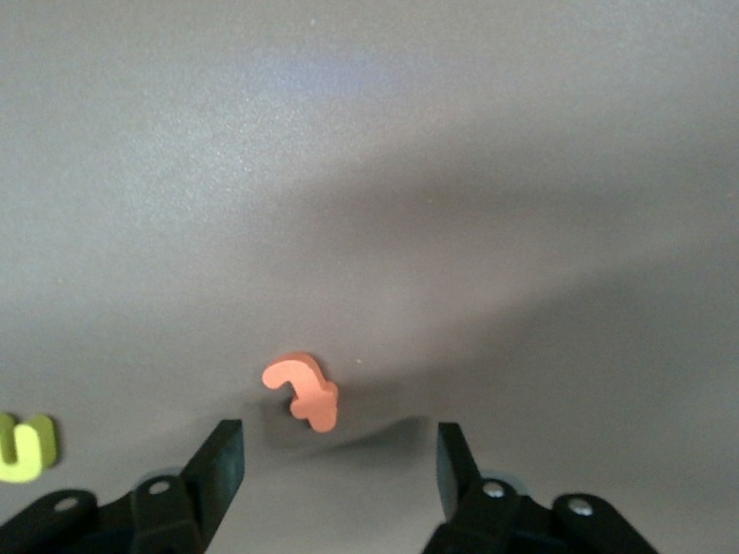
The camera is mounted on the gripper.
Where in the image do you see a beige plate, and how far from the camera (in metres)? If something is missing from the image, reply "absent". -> absent
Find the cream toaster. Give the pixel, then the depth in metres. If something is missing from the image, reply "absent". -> absent
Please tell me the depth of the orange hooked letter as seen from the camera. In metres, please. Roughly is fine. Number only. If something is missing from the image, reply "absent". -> 0.16
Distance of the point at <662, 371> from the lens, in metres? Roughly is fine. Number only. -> 0.16
